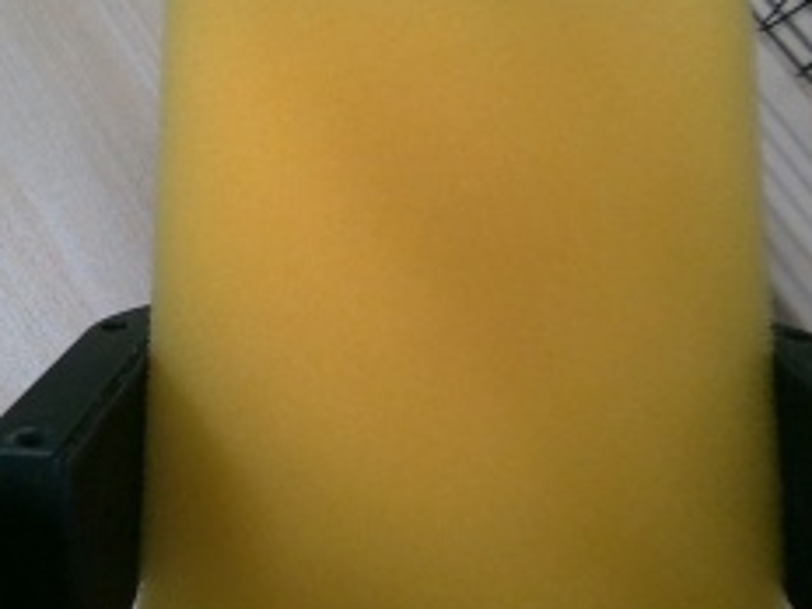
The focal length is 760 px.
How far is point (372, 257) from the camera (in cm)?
8.0
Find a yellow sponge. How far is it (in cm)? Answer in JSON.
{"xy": [463, 519], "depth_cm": 7.7}
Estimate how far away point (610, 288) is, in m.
0.080
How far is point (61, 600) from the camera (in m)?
0.066
